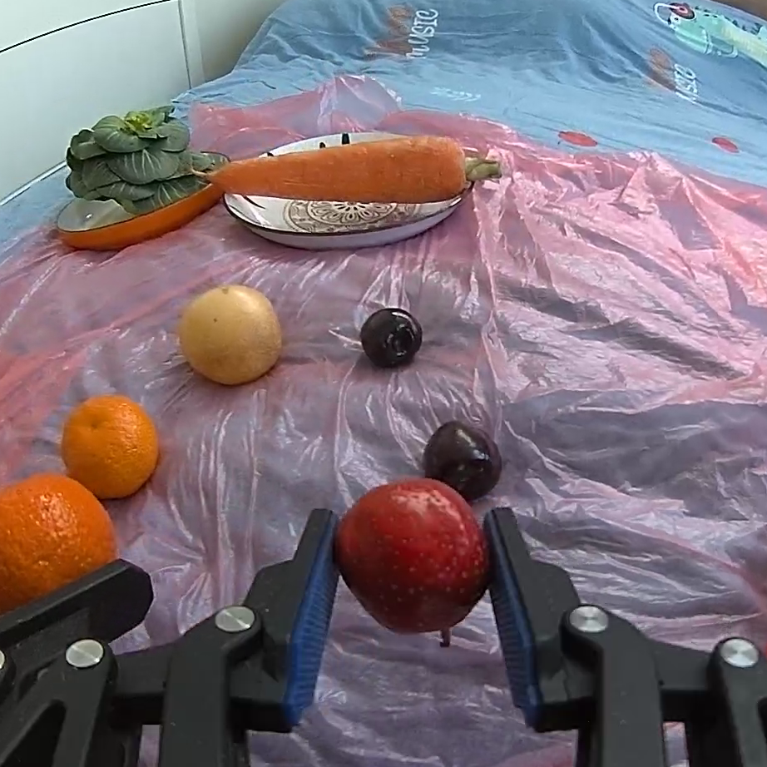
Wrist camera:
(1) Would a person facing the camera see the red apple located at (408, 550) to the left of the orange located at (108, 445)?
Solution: yes
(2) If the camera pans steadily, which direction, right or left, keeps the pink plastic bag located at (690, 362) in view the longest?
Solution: right
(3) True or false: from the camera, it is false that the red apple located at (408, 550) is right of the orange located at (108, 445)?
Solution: false
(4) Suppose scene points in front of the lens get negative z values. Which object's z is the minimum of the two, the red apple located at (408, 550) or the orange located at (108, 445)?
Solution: the orange
